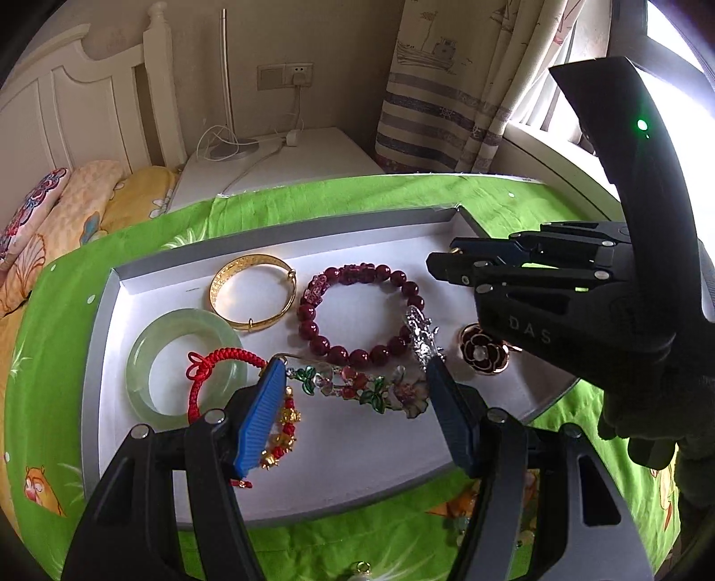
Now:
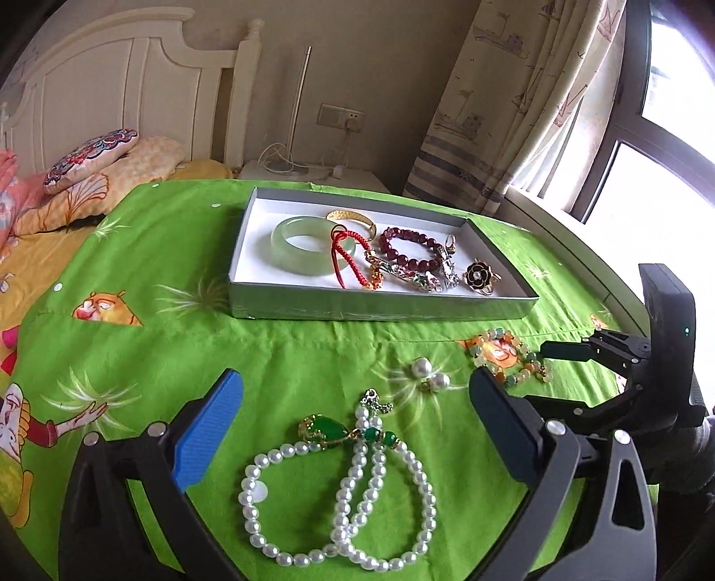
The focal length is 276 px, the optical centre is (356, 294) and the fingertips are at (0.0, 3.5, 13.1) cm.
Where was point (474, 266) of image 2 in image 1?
[474, 335]
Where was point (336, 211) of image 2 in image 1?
[231, 262]
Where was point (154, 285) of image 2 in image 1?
[60, 463]
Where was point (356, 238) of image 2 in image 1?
[234, 358]
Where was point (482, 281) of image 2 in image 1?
[490, 362]
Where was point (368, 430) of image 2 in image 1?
out of view
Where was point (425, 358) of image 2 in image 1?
[367, 563]
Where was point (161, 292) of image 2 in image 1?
[67, 472]
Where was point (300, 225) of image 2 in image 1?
[167, 328]
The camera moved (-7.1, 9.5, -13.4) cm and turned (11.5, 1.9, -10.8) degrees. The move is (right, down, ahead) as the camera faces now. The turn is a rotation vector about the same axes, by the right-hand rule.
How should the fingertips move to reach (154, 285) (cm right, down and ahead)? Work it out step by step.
In image 1: (60, 463)
Lens distortion: too large to triangulate
Depth by eye: about 17.7 cm
Right of the camera: about -16.0 cm
Down from the camera: about -0.7 cm
Offset = (right, down, depth) - fingertips = (-16.0, -0.7, 17.7) - (0.0, 3.5, 13.1) = (-16.0, -4.2, 4.6) cm
Between the fingers? no
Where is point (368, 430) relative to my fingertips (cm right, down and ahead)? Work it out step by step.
In image 1: out of view, so can't triangulate
Depth by eye: about 13.2 cm
Right of the camera: about 0.7 cm
Down from the camera: about 7.1 cm
Offset = (right, down, depth) - fingertips = (0.7, 7.1, 13.2) - (0.0, 3.5, 13.1) = (0.7, 3.6, 0.1) cm
Between the fingers? no
